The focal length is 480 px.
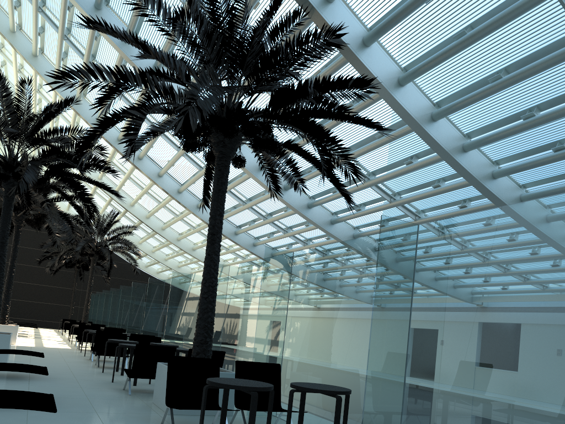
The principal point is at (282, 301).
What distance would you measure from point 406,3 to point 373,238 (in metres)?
4.22

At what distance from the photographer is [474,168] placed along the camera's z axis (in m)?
9.70

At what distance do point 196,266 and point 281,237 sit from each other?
13.9 meters

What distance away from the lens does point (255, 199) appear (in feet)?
56.4

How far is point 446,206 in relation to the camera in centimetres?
1249

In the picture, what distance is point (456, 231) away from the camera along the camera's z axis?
4.76m

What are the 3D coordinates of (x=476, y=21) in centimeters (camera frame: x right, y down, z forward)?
(303, -437, 750)

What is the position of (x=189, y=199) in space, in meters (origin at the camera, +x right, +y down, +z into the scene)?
(-3.76, -4.15, 19.46)

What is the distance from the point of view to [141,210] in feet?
80.5

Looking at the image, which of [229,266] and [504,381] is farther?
[229,266]

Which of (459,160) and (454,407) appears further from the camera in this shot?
(459,160)

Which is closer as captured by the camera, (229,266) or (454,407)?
(454,407)

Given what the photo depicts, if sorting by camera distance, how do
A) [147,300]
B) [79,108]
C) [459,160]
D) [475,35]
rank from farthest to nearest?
[79,108], [147,300], [459,160], [475,35]

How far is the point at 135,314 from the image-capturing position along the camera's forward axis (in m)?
17.7

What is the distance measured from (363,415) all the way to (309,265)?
116 inches

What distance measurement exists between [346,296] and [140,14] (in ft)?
15.8

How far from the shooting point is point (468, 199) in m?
11.8

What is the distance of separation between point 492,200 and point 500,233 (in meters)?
6.61

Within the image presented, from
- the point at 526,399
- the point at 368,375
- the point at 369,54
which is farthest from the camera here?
the point at 369,54

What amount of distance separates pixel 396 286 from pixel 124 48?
36.5ft

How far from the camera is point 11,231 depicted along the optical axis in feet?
58.8

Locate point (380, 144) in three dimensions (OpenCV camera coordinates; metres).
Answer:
(2.17, -3.45, 10.60)

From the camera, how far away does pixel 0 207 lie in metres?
15.2
